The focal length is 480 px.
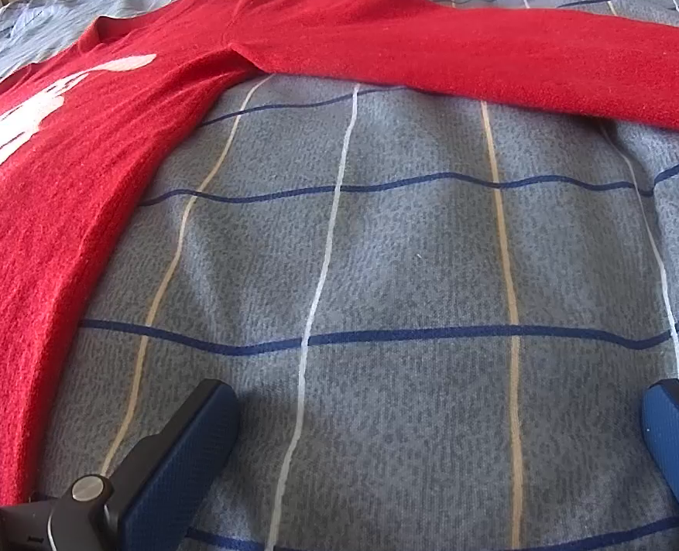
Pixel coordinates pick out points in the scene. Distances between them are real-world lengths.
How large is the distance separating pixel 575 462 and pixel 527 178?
86mm

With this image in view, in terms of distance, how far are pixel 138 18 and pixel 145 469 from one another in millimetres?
454

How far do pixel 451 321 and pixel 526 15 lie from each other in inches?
7.37

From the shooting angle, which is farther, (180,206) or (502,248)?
(180,206)

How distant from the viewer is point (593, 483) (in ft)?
0.249

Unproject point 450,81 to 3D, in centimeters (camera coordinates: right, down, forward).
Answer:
(4.0, -7.3, 16.6)

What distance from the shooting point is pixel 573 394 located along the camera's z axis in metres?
0.089

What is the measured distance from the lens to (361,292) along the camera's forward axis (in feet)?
0.382

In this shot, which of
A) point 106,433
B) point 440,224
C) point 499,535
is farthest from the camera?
point 440,224

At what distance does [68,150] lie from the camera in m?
0.197

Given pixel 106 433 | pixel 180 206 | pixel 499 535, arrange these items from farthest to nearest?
pixel 180 206 → pixel 106 433 → pixel 499 535

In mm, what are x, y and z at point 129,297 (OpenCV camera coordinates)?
(-62, 7, 130)

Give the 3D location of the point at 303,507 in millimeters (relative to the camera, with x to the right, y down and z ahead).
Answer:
(-9, 46, 87)

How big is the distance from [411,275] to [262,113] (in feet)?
0.344

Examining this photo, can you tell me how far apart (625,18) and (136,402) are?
0.260 meters

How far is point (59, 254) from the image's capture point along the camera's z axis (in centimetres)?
14.2

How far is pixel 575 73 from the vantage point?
15.0 cm

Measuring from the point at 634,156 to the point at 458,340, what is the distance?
95 millimetres

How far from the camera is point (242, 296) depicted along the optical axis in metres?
0.123

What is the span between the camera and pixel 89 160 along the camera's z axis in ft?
0.593

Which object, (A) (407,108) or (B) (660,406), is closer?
(B) (660,406)

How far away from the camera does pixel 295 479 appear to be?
0.091m

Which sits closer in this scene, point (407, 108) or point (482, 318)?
point (482, 318)
